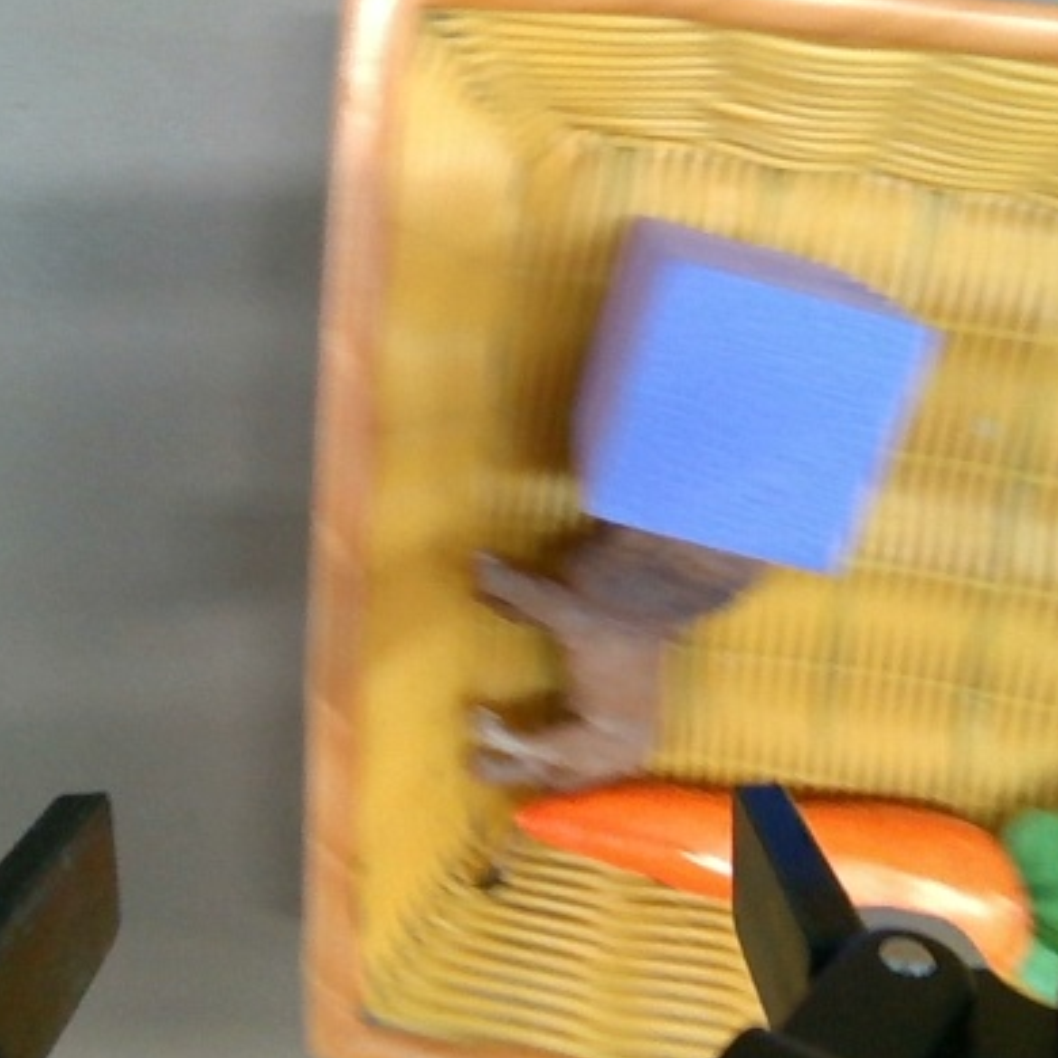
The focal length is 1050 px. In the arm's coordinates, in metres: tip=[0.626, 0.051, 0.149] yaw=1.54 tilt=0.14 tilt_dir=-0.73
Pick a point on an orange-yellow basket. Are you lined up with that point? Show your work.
Orange-yellow basket: at (340, 443)
Going straight down, the gripper lands at: (498, 522)
Error right in the image ≈ -0.032 m
Error up in the image ≈ 0.037 m
Image right, in the arm's axes = (cos(yaw), sin(yaw)) = (cos(1.54), sin(1.54)) = (0.031, 1.000)
Image up, in the arm's axes = (-sin(yaw), cos(yaw)) = (-1.000, 0.031)
Move = error right × image right + error up × image up = -0.032 × (0.031, 1.000) + 0.037 × (-1.000, 0.031) = (-0.038, -0.031) m
New position = tip + move = (0.626, 0.051) + (-0.038, -0.031) = (0.588, 0.020) m
Length of the move = √((-0.038)² + (-0.031)²) = 0.049 m
Lined up (within 0.02 m)? 0.049 ≥ 0.02, so no
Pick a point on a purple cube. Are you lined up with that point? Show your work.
Purple cube: at (750, 397)
Going straight down, the gripper lands at: (498, 522)
Error right in the image ≈ 0.060 m
Error up in the image ≈ 0.049 m
Image right, in the arm's axes = (cos(yaw), sin(yaw)) = (cos(1.54), sin(1.54)) = (0.031, 1.000)
Image up, in the arm's axes = (-sin(yaw), cos(yaw)) = (-1.000, 0.031)
Move = error right × image right + error up × image up = 0.060 × (0.031, 1.000) + 0.049 × (-1.000, 0.031) = (-0.047, 0.062) m
New position = tip + move = (0.626, 0.051) + (-0.047, 0.062) = (0.579, 0.113) m
Length of the move = √((-0.047)² + 0.062²) = 0.078 m
Lined up (within 0.02 m)? 0.078 ≥ 0.02, so no
